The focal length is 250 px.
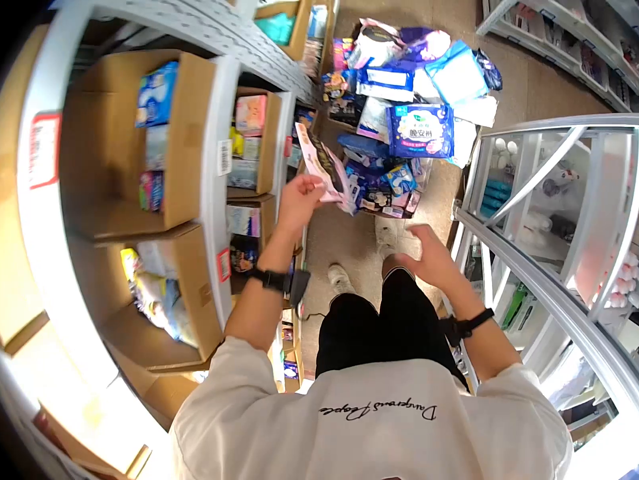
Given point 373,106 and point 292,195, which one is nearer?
point 292,195

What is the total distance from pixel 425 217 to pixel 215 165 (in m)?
1.048

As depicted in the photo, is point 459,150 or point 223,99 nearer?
point 223,99

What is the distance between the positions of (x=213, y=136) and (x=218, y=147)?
2.3 centimetres

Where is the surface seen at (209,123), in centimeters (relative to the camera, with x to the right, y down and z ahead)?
(-21.1, -21.2, 38.9)

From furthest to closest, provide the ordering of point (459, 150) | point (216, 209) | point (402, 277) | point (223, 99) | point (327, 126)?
point (327, 126) > point (402, 277) > point (459, 150) > point (216, 209) > point (223, 99)

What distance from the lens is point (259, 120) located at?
24.38 inches

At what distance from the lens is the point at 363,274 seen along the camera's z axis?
1.341 meters

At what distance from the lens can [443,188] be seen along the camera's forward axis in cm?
111.4

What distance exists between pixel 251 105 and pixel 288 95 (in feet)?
0.430

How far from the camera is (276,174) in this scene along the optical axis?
2.470 ft

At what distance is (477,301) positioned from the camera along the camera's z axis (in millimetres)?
376

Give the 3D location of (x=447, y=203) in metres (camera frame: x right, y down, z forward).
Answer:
(0.644, -0.186, 1.117)

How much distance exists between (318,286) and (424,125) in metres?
1.045

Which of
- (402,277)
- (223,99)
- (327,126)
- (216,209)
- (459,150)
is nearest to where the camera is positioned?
(223,99)

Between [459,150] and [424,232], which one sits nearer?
[424,232]

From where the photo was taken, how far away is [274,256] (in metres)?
0.430

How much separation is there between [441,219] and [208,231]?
43.62 inches

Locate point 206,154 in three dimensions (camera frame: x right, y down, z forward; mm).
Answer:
(-215, -156, 407)

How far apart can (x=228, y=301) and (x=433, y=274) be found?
46.5 centimetres

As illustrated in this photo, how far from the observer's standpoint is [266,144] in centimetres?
65.3

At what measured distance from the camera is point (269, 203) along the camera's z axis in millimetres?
725

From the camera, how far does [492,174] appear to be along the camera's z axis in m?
0.833
